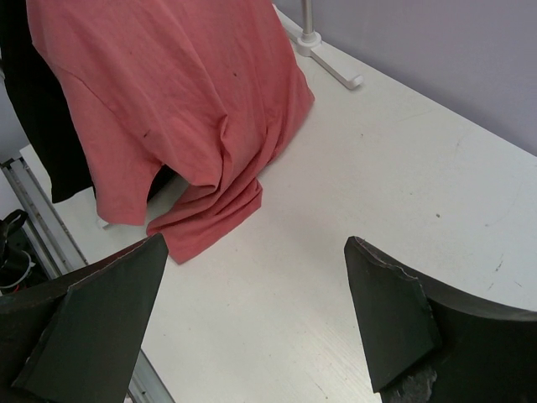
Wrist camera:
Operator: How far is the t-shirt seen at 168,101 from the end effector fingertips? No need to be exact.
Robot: 33 centimetres
